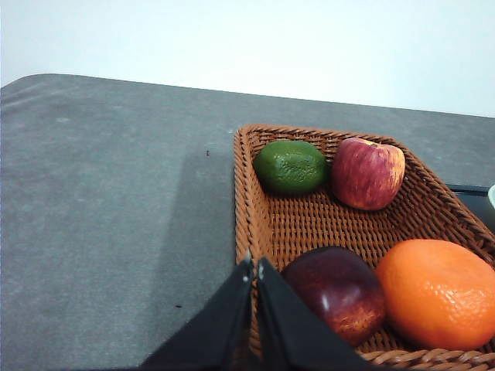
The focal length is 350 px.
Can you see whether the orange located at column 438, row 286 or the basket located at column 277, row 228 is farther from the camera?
basket

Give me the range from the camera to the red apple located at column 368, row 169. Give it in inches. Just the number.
13.2

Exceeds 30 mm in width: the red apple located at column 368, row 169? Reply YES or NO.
YES

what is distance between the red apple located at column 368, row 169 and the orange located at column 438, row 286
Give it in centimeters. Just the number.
14.5

